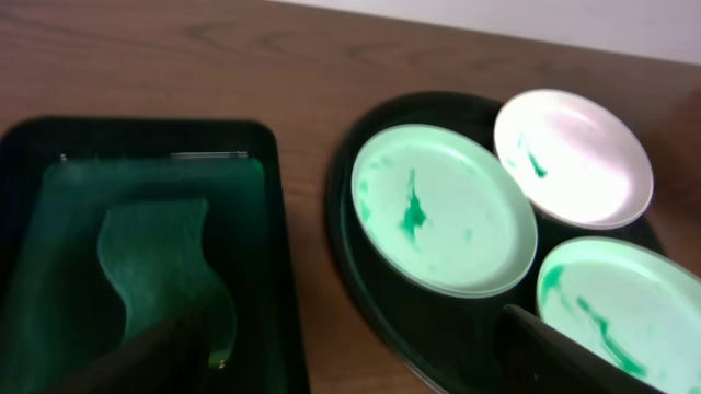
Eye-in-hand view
Input: Can you tell me whether the spot at pixel column 7, row 172 or the spot at pixel column 461, row 102 is closer to the camera?
Output: The spot at pixel column 7, row 172
